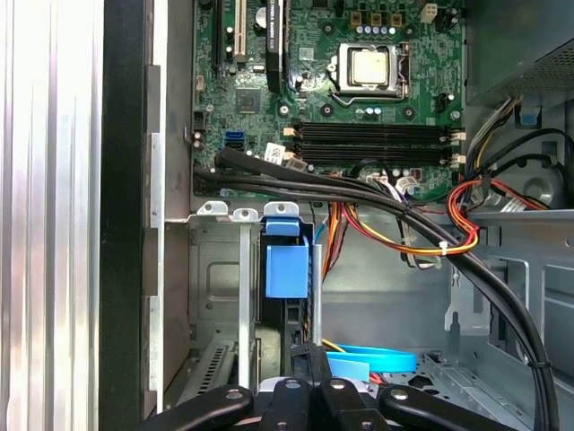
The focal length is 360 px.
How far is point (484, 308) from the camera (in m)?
0.280
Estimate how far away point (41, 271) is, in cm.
32.5
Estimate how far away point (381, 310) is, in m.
0.338
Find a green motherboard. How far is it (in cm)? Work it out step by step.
Position in the image: (234, 99)
Opposite edges: (194, 83), (462, 83)
Apparent span = 462 − 194 = 268 px
True span ≈ 24.6 cm
Depth = focal length × true span ÷ apparent span = 360 × 24.6 ÷ 268 = 33.0 cm
